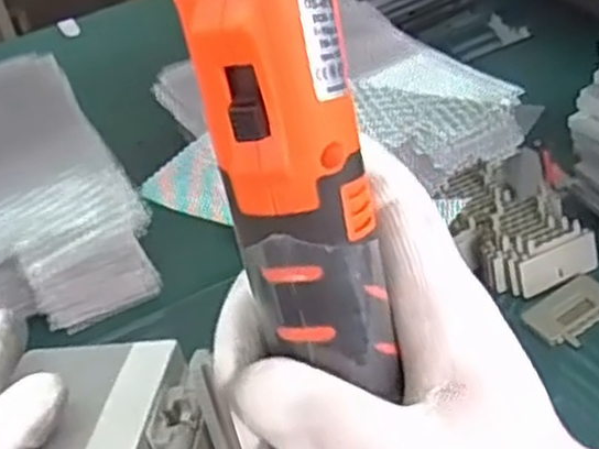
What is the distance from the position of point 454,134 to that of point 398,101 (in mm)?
87

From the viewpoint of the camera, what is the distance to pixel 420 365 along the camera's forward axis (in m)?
0.22

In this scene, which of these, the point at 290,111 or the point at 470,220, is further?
the point at 470,220

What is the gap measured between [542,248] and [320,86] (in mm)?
626

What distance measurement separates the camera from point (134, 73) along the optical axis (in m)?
1.17

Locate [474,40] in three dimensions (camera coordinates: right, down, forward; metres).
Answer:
(0.278, -0.293, 1.314)

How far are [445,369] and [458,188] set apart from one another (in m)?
0.63

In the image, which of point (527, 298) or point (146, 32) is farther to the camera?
point (146, 32)

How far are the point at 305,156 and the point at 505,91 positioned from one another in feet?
2.39

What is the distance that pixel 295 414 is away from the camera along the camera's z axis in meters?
0.20

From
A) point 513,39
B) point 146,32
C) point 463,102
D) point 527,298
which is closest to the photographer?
point 527,298

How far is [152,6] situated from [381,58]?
1.236 ft

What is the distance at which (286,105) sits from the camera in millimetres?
178

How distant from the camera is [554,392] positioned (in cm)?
96.3

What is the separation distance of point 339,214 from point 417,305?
0.147 ft

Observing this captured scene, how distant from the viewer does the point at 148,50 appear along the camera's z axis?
1.18m

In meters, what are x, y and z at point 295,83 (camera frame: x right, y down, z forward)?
(-0.001, -0.030, 0.178)

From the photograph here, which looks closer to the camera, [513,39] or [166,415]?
[166,415]

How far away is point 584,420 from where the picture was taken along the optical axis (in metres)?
0.93

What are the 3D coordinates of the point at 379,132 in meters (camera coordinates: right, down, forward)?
(0.083, -0.096, 0.861)

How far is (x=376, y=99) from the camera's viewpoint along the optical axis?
2.977ft

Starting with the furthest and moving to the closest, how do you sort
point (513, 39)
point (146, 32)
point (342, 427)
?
1. point (513, 39)
2. point (146, 32)
3. point (342, 427)

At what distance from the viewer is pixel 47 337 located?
812 mm
